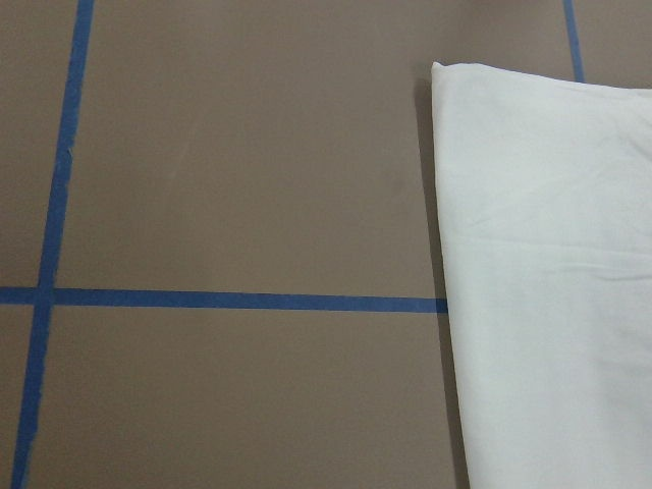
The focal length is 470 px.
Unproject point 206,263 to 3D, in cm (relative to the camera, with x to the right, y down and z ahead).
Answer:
(-7.6, 1.0, 29.9)

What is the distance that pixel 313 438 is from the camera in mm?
290

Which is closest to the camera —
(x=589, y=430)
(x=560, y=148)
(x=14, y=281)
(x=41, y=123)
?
(x=14, y=281)

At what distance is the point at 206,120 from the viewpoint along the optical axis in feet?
1.052

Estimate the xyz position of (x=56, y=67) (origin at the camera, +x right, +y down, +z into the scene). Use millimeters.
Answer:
(-174, -116, 305)

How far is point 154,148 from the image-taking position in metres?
0.308

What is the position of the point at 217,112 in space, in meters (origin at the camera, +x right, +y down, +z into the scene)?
(-0.074, -0.092, 0.324)

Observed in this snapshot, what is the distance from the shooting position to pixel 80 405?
26.5cm

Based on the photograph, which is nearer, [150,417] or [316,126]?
[150,417]

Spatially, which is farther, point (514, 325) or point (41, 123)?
point (514, 325)

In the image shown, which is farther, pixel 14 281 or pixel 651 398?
pixel 651 398

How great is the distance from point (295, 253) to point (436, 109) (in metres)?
0.157

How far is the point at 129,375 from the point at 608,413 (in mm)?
325

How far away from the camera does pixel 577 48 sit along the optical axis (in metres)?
0.417

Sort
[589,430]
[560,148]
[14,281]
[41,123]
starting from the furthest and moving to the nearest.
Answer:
1. [560,148]
2. [589,430]
3. [41,123]
4. [14,281]

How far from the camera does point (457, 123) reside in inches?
14.26

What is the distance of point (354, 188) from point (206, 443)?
7.43 inches

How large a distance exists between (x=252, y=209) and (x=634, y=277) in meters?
0.300

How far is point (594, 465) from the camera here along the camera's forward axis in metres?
0.326

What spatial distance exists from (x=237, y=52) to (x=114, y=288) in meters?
0.184

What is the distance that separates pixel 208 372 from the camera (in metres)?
0.285

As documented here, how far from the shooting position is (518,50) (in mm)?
401

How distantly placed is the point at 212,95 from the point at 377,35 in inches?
5.51
